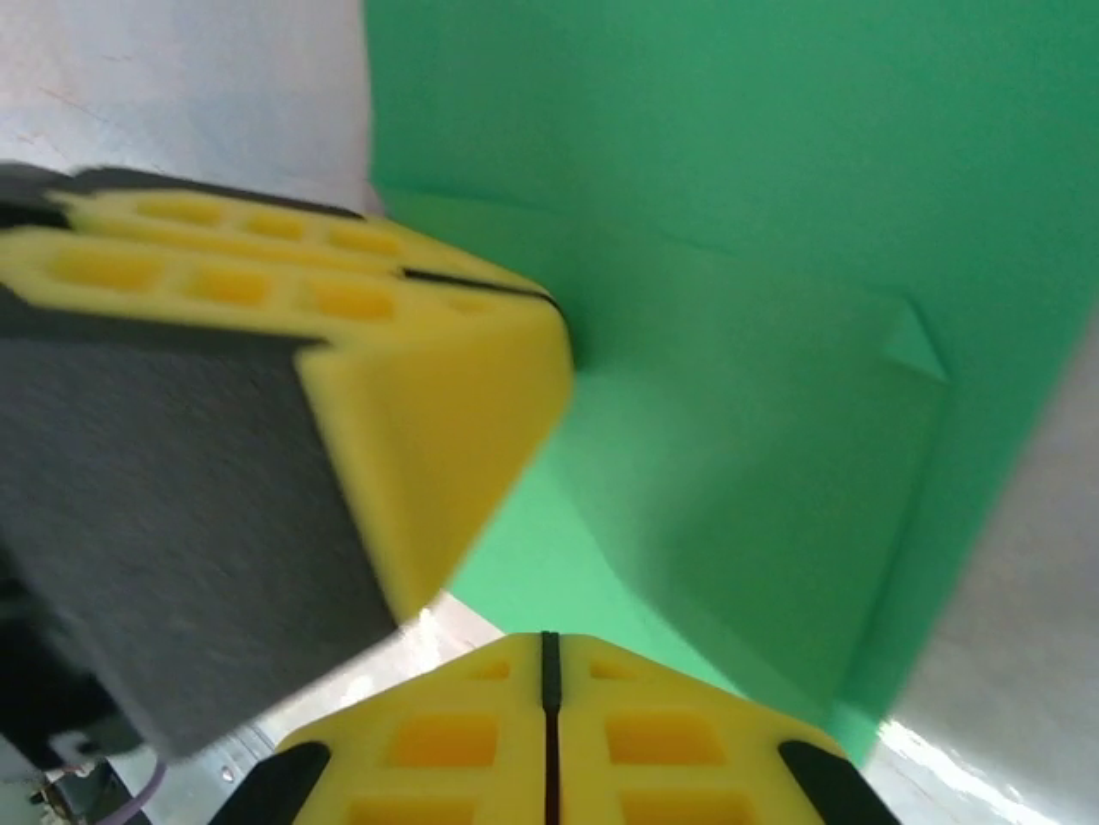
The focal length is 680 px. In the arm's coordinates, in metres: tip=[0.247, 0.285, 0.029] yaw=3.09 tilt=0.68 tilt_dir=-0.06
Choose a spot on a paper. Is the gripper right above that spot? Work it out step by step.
Paper: pixel (773, 207)
Where the gripper would land: (635, 588)
Offset right in the picture ≈ 0.016 m
Offset up in the picture ≈ 0.060 m
Picture right, in the arm's axes = (cos(yaw), sin(yaw)) = (cos(3.09), sin(3.09)) = (-0.999, 0.052)
Picture up, in the arm's axes = (-sin(yaw), cos(yaw)) = (-0.052, -0.999)
Move = offset right × picture right + offset up × picture up = 0.016 × (-0.999, 0.052) + 0.060 × (-0.052, -0.999) = (-0.019, -0.059) m
Goal = tip + move = (0.247, 0.285) + (-0.019, -0.059) = (0.228, 0.226) m
Length of the move = √((-0.019)² + (-0.059)²) = 0.062 m
Lined up (within 0.02 m)? 0.062 ≥ 0.02, so no
